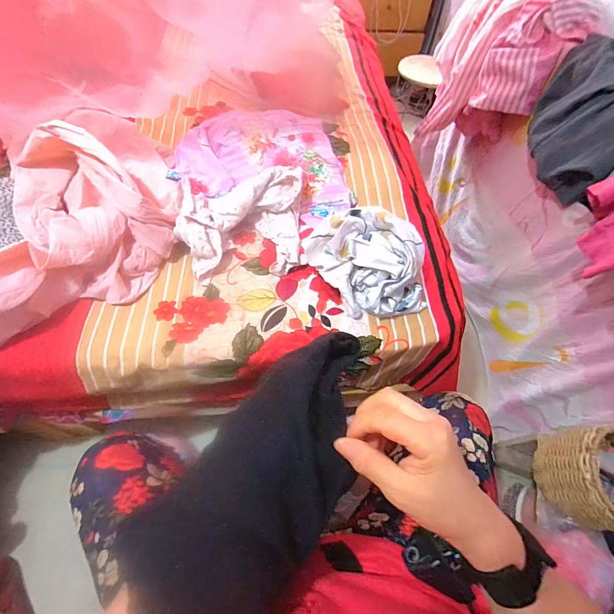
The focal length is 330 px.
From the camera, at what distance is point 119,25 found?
0.84 metres

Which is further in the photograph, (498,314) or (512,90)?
(498,314)

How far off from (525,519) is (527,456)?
5.61 inches

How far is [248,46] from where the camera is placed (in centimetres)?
90.6

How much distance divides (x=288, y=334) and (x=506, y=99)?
780 millimetres

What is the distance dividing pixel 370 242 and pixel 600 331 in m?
0.52

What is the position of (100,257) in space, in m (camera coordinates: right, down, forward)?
(-0.344, -0.082, 0.544)

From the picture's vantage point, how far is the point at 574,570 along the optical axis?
547 mm

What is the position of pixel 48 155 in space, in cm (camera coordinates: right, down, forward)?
(-47.2, -27.6, 59.8)

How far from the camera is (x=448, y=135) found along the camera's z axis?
118.7cm

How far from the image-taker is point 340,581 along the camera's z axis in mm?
330

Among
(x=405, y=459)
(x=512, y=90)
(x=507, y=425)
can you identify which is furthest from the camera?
(x=507, y=425)

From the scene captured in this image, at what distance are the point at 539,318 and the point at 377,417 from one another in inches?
29.66

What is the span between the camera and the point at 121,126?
0.71 metres

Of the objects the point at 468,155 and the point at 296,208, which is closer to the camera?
the point at 296,208

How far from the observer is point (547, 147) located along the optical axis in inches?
27.24

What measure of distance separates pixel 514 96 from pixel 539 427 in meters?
0.79

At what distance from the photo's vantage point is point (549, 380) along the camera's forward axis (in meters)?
0.78

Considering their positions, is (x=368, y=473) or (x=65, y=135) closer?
(x=368, y=473)

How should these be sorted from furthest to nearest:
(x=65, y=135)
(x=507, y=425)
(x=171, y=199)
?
(x=507, y=425) > (x=171, y=199) > (x=65, y=135)

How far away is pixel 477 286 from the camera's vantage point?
1.05 m

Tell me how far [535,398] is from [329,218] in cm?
67.7

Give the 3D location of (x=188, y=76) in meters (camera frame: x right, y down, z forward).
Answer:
(-0.327, -0.633, 0.905)
